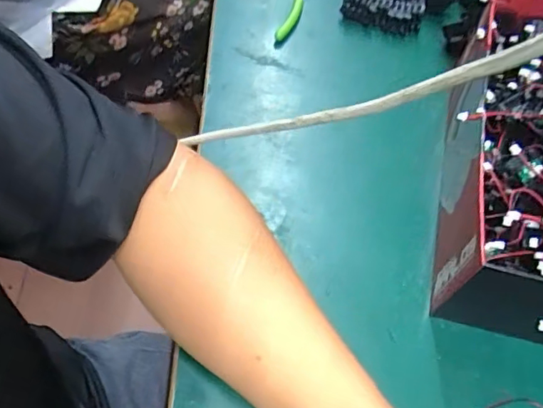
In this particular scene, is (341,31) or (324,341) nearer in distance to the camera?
(324,341)

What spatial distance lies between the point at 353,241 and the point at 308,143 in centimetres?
9.0

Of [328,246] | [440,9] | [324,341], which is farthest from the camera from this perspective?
[440,9]

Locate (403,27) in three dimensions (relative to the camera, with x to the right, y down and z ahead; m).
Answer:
(0.119, -0.163, 0.514)

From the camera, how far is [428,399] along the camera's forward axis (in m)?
0.360

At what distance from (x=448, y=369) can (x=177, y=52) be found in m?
0.679

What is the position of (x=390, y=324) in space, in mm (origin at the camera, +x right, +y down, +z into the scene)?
(83, 87, 386)

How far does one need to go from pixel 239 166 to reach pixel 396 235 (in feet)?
0.442

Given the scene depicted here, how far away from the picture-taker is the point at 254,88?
48.2 centimetres

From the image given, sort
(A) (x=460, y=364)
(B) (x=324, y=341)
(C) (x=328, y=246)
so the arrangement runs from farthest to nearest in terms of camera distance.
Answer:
(C) (x=328, y=246) → (A) (x=460, y=364) → (B) (x=324, y=341)

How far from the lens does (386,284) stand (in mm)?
398

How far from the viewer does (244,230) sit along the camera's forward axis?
0.324 meters

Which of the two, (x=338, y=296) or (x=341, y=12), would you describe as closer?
(x=338, y=296)

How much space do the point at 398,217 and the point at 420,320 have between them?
7.9 cm

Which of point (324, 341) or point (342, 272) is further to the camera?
point (342, 272)

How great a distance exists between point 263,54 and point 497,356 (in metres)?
0.317

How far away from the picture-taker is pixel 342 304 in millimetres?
394

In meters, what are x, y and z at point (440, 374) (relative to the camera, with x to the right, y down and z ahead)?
(0.111, 0.115, 0.368)

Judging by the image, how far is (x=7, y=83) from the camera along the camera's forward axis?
0.249 meters

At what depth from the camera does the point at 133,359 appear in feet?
1.730

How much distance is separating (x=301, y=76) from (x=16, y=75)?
28.7 centimetres

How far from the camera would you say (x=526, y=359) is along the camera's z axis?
37.2 centimetres

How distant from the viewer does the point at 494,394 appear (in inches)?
14.17
